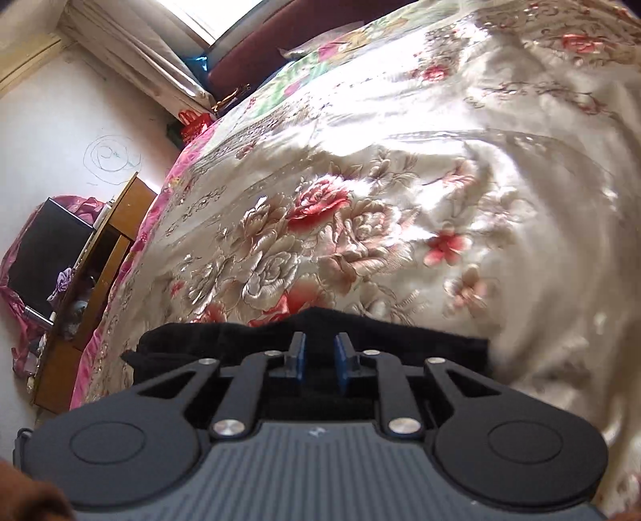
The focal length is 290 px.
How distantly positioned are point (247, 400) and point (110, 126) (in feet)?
8.65

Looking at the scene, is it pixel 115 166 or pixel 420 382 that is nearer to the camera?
pixel 420 382

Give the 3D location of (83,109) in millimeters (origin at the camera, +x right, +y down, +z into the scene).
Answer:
(-1828, -1261, 1554)

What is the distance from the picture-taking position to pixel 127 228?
4.490 ft

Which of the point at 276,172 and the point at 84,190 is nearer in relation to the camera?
the point at 276,172

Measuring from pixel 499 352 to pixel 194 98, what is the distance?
2.46 meters

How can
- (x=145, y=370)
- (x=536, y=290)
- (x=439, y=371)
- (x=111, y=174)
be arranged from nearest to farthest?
(x=439, y=371)
(x=536, y=290)
(x=145, y=370)
(x=111, y=174)

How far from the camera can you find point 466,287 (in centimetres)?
18.6

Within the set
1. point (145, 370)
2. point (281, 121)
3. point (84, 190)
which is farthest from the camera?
point (84, 190)

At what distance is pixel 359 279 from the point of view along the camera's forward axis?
0.25 metres

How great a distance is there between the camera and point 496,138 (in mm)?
234

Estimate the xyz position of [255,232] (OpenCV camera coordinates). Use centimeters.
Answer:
(-8.5, -5.3, 41.3)

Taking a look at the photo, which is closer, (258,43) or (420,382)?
(420,382)

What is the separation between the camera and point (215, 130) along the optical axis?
45.42 inches

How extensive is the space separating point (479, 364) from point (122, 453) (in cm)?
17.9

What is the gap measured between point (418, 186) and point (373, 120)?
178mm

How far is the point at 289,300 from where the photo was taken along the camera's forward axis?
0.957 feet

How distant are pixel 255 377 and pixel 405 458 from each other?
0.05 meters

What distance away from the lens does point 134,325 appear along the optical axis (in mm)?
534

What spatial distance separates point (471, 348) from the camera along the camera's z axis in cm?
16.1

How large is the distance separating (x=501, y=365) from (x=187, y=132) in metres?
2.61

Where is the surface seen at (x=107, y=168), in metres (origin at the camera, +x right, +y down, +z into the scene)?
(-1.555, -0.760, 1.750)

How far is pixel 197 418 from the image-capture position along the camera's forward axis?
6.3 cm
